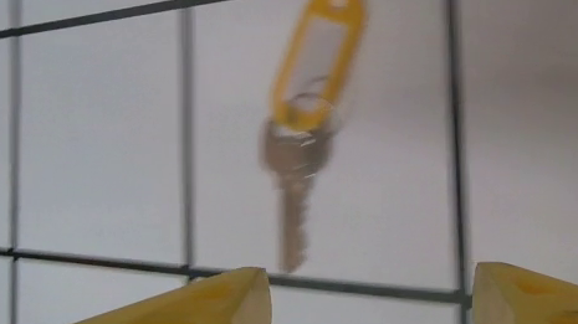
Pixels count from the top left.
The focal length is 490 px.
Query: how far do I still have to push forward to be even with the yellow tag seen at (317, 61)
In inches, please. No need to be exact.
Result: The along-axis distance from the fingertips to the yellow tag seen at (317, 61) works out to 3 in.
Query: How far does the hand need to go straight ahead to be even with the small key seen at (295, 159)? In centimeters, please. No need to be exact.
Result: Along where the gripper points, the separation between its tips and the small key seen at (295, 159) is 7 cm.
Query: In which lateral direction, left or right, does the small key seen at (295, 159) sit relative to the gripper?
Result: Aligning the TCP with the small key seen at (295, 159) requires a shift to the left.
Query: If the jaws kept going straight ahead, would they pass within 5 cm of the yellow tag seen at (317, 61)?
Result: yes
